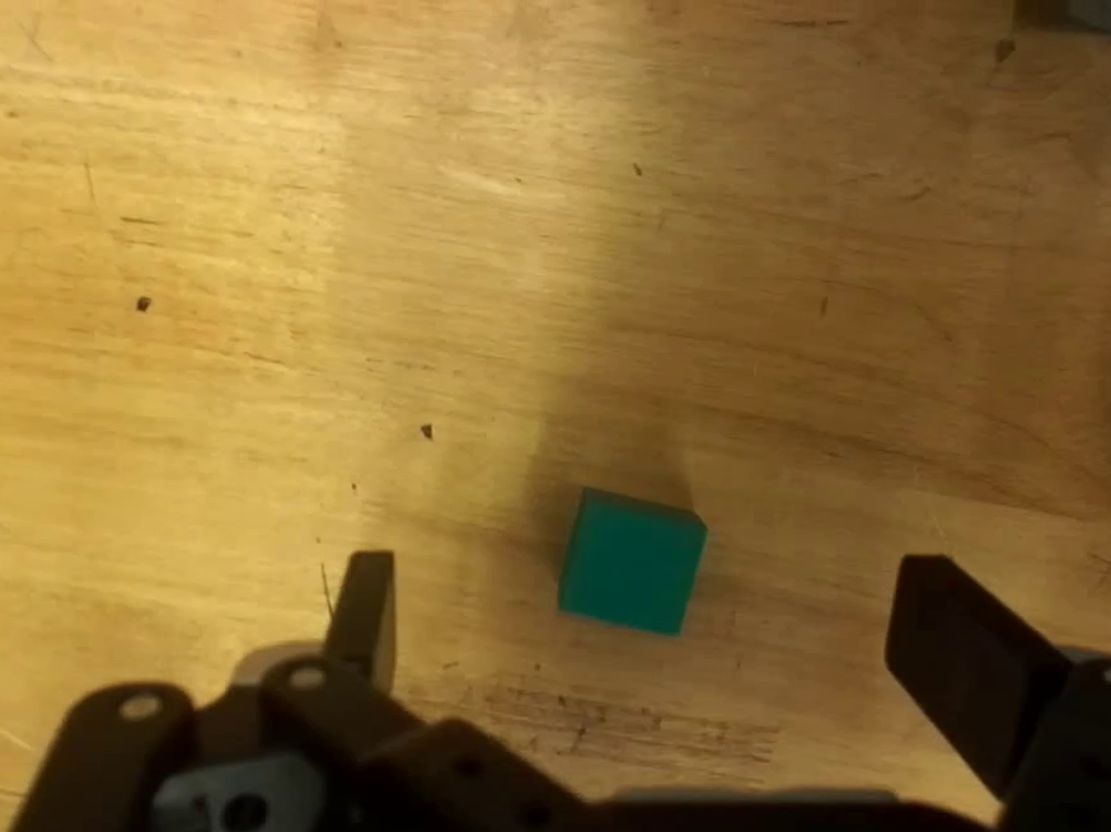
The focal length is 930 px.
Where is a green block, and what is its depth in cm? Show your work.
Pixel: (636, 548)
Opposite edges: (569, 547), (695, 577)
Apparent size = √((695 - 569)² + (577 - 547)²) = 130 px
Physical size ≈ 3.5 cm
Distance = focal length · physical size / apparent size = 930 · 3.5 / 130 = 25.0 cm
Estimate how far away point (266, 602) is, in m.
0.289
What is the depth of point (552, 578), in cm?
28.1
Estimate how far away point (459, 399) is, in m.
0.275
